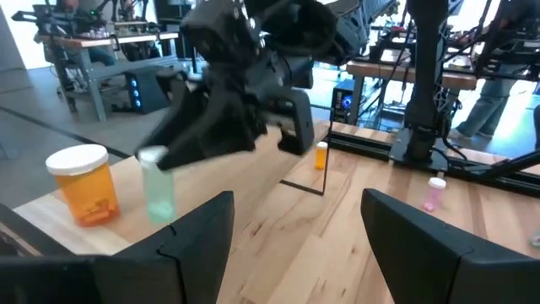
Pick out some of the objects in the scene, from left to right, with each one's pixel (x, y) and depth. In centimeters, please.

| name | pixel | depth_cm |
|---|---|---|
| wooden workbench | [66, 42] | 285.6 |
| orange pill bottle | [82, 174] | 22.9 |
| wooden workbench | [290, 245] | 43.6 |
| black computer tower | [342, 101] | 270.0 |
| small pink bottle | [434, 199] | 51.9 |

